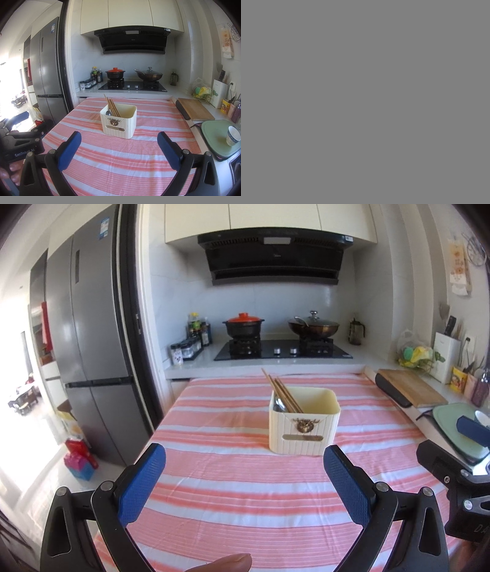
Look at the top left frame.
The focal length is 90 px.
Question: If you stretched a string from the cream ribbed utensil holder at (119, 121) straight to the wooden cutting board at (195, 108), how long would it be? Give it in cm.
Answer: A string stretched from the cream ribbed utensil holder at (119, 121) to the wooden cutting board at (195, 108) would measure 54.6cm.

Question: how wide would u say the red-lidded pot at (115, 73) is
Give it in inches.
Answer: Measured across, the red-lidded pot at (115, 73) comes to 7.9in.

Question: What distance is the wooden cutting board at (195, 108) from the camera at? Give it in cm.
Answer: The wooden cutting board at (195, 108) appears at a camera distance of 48.0cm.

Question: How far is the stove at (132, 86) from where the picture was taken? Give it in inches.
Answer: The camera sees the stove at (132, 86) at a depth of 41.1in.

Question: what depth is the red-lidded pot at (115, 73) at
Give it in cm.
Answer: The range from the camera to the red-lidded pot at (115, 73) is 103.4cm.

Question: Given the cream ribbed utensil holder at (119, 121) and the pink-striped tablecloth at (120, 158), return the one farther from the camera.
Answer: Of the cream ribbed utensil holder at (119, 121) and the pink-striped tablecloth at (120, 158), the camera is farther from the cream ribbed utensil holder.

